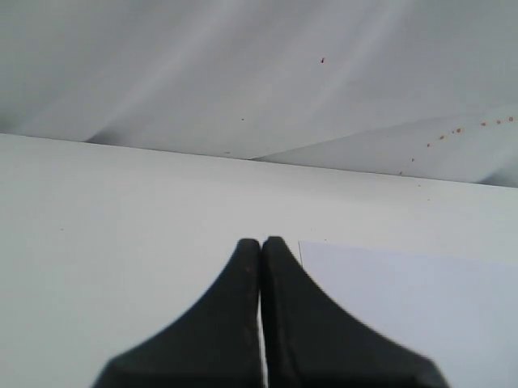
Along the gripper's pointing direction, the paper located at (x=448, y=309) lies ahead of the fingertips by 9.9 in.
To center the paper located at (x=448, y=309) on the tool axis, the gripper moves 7.9 in to the right and 8.3 in down.
